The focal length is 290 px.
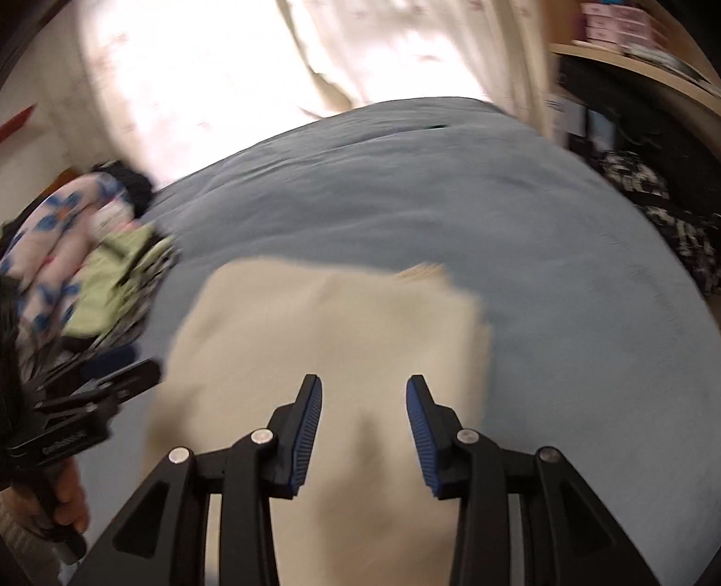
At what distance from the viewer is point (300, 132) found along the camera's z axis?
2.830 feet

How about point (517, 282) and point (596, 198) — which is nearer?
point (517, 282)

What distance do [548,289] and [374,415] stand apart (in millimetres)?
212

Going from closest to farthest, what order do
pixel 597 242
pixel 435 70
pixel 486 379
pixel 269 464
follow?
pixel 269 464 → pixel 486 379 → pixel 597 242 → pixel 435 70

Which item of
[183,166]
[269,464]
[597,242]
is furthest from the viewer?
[183,166]

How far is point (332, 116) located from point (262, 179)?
49.7cm

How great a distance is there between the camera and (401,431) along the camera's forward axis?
15.4 cm

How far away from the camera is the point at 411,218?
0.373 metres

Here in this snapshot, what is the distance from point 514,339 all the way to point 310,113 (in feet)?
3.506

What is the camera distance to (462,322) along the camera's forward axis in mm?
202

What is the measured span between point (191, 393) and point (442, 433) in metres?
0.204

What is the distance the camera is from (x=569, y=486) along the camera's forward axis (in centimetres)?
4.4

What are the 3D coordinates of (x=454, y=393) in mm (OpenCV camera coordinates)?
(60, 64, 167)

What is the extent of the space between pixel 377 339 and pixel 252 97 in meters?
1.131

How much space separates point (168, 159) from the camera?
0.953 metres

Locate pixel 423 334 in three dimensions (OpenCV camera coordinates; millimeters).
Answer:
(47, 30, 207)

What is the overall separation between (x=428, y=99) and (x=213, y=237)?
2.658ft

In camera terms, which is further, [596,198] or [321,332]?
[596,198]

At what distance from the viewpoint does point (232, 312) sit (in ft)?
0.820

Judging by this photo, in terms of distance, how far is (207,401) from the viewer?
0.612ft

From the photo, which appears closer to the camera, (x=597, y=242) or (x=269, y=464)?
(x=269, y=464)

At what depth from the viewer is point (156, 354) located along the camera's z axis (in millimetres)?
340

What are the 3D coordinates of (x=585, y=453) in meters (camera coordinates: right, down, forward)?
(0.170, 0.118, 0.137)
